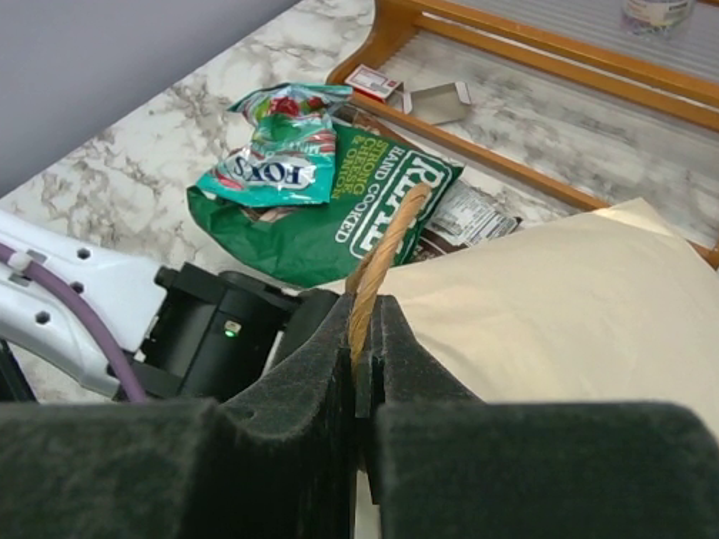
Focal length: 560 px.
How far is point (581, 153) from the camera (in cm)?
61.9
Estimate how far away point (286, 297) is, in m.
0.31
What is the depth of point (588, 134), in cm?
63.3
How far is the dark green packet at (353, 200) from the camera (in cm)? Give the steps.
Real size ≈ 22.0 cm
Edges: (231, 253), (445, 161)
Apparent size = √((445 − 231)² + (253 − 161)²) = 233 px
Distance = focal length × real size / apparent size = 560 × 22.0 / 233 = 52.9 cm
